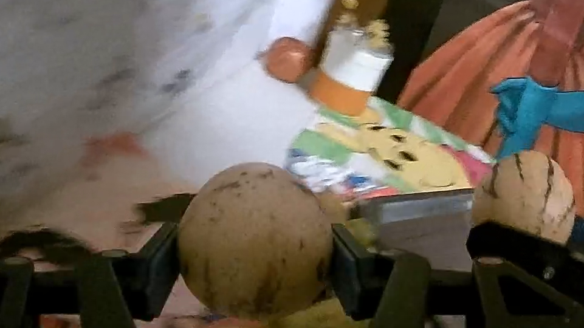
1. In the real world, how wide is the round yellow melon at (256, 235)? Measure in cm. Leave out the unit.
4.5
